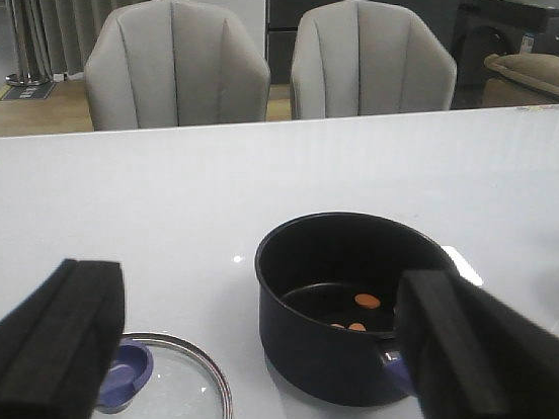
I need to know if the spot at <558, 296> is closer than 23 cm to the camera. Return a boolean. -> false
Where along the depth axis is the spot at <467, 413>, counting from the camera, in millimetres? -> approx. 79 mm
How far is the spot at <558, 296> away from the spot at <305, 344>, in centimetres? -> approx. 30.9 cm
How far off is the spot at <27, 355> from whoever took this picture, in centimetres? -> approx. 7.6 cm
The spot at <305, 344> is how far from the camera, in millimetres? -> approx. 380 mm
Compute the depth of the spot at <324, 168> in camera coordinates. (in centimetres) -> approx. 78.9 cm
